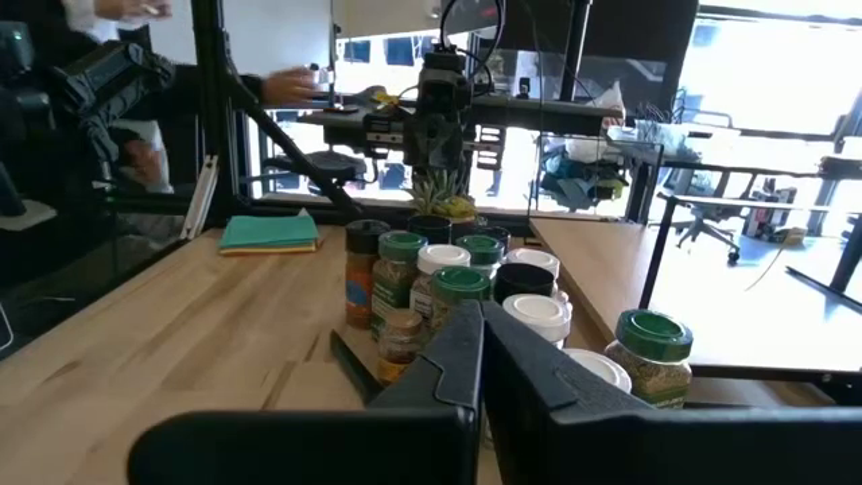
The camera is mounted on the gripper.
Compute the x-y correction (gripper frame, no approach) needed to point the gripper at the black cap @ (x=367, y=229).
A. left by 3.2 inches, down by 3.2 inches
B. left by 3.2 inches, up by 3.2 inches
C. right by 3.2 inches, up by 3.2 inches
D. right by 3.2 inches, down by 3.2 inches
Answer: A.
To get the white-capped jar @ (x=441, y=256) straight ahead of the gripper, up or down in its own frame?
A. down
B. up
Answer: A.
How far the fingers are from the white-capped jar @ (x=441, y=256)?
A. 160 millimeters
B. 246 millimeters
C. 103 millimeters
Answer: B.
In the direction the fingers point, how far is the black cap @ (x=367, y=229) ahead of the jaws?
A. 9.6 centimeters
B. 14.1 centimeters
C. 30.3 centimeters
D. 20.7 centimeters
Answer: C.
